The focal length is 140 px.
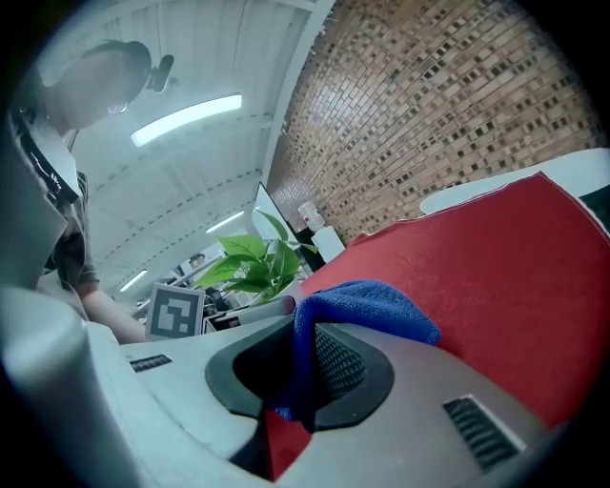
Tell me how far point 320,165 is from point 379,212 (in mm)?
977

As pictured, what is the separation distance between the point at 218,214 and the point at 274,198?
2.119 m

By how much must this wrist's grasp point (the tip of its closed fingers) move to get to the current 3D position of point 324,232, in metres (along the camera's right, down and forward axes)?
(0.299, -0.250, 1.968)

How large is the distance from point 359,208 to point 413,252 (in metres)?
1.534

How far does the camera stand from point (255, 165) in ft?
10.561

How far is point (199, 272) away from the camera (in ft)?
13.481

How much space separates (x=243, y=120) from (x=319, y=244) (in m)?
2.393

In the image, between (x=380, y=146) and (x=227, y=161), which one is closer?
(x=380, y=146)

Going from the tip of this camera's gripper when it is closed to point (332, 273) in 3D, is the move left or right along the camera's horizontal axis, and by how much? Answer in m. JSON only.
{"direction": "right", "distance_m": 0.092}

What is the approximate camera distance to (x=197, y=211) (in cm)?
330.5

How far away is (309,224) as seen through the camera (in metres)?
2.218

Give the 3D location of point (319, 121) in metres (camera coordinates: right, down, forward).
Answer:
(0.178, -1.438, 1.367)

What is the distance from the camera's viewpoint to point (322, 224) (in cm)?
217.4

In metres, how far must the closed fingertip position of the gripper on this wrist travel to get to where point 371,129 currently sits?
1.558

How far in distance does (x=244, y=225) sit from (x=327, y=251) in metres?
4.614

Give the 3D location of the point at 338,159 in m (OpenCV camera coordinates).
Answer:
(0.396, -0.990, 1.497)

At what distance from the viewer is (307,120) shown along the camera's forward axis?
1.477m

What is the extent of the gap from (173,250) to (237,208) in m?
2.660

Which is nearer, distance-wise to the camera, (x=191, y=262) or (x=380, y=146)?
(x=380, y=146)

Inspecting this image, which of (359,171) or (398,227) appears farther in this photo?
(359,171)

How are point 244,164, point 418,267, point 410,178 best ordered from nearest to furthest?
1. point 418,267
2. point 410,178
3. point 244,164

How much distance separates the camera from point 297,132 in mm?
1722

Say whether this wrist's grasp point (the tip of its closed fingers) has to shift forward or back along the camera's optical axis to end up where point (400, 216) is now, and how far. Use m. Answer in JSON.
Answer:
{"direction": "forward", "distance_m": 1.169}

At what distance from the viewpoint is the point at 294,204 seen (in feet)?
9.456

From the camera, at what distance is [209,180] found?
105.19 inches

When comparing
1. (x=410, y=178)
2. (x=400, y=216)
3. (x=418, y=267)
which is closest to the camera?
(x=418, y=267)

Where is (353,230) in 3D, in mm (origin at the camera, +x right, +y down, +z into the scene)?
(677, -215, 1943)
